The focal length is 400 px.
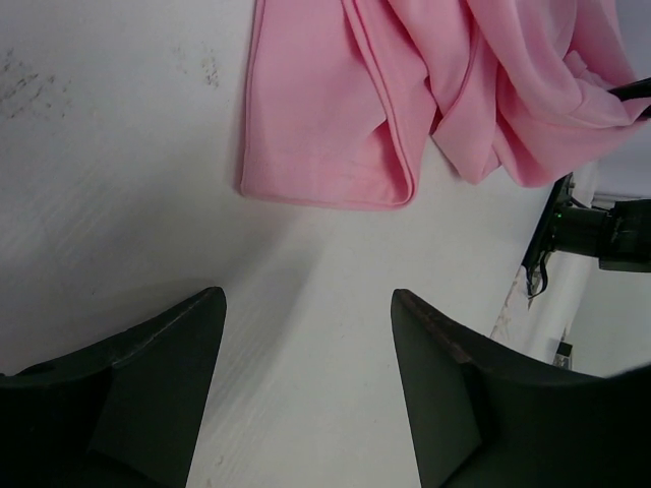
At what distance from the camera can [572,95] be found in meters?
0.204

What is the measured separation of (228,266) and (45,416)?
0.308ft

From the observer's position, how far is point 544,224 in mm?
509

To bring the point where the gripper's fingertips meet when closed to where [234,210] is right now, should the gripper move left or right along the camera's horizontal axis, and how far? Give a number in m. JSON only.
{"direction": "left", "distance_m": 0.026}

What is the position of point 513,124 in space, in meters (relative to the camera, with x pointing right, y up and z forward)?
(0.119, 0.078, 0.246)

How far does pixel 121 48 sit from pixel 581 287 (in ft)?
3.609

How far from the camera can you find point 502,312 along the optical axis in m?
0.459

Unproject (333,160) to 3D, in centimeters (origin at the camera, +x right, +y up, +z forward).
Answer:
(0.5, 3.8, 16.8)

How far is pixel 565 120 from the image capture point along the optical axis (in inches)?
8.61

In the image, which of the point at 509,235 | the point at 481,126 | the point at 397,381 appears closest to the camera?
the point at 481,126

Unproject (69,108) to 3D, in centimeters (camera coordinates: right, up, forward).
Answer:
(-6.3, 3.6, 9.9)

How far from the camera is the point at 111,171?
0.359ft

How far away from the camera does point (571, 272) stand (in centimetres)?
78.8

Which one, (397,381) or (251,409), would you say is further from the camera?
(397,381)

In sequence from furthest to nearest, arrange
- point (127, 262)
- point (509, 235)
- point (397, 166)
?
point (509, 235)
point (397, 166)
point (127, 262)

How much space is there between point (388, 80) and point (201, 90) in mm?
98

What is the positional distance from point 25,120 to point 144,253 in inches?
1.80

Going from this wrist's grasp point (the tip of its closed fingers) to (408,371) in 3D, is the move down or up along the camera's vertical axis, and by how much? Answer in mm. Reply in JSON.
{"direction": "down", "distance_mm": 20}

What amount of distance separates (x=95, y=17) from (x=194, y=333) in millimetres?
88

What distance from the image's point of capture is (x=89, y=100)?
10.2 centimetres

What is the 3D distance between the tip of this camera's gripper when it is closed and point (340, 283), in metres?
0.056

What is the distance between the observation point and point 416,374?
112 millimetres

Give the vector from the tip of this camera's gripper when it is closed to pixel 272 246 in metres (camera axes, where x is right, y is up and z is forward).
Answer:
(-0.015, 0.018, 0.013)

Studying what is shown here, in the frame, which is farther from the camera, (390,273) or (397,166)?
(390,273)

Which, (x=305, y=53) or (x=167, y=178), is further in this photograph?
(x=305, y=53)

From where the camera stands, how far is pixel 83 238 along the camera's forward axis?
108 millimetres

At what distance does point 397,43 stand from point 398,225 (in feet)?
0.319
